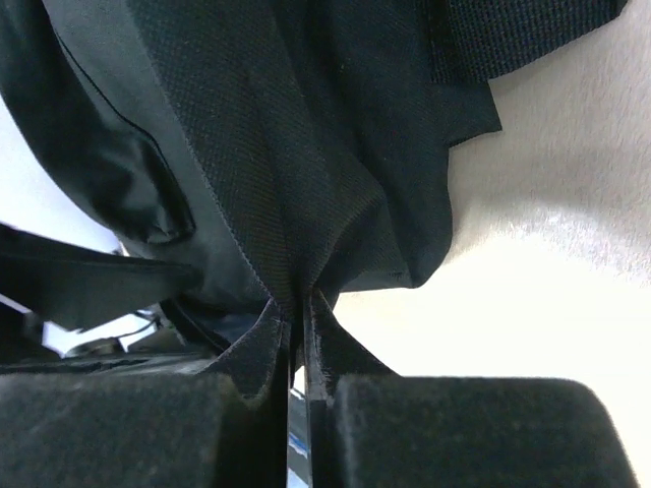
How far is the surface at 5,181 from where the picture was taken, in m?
0.598 m.
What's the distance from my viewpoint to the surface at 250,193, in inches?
4.4 in.
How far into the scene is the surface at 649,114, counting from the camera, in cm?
12.5 cm.
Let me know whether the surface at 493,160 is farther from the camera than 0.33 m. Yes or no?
No.
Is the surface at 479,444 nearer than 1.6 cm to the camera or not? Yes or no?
No.
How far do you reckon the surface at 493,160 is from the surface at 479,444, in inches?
5.8 in.
